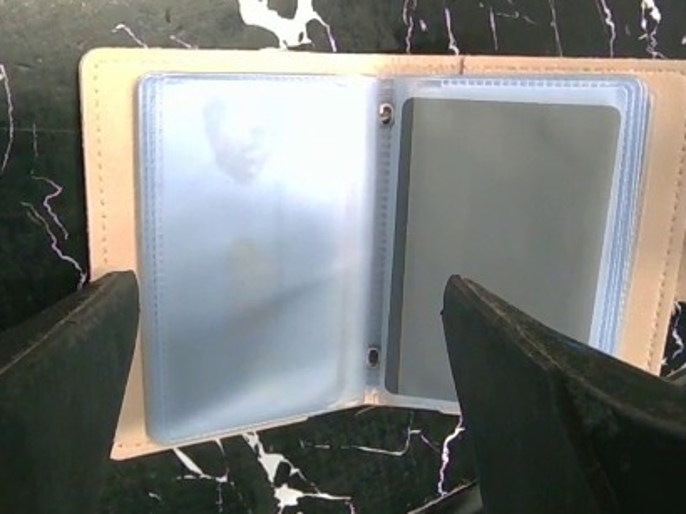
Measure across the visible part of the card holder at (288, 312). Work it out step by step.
True span ~ 14.1 cm
Edges: (91, 253), (678, 253)
Apparent span = 678 - 91 = 587 px
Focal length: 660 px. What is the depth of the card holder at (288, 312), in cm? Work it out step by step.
Distance from the camera = focal length * true span / apparent span = 660 * 14.1 / 587 = 15.9 cm
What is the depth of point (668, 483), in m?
0.061
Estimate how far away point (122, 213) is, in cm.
15.8
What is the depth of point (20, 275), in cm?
15.8
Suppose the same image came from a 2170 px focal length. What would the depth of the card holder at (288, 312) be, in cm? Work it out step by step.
Distance from the camera = focal length * true span / apparent span = 2170 * 14.1 / 587 = 52.1 cm
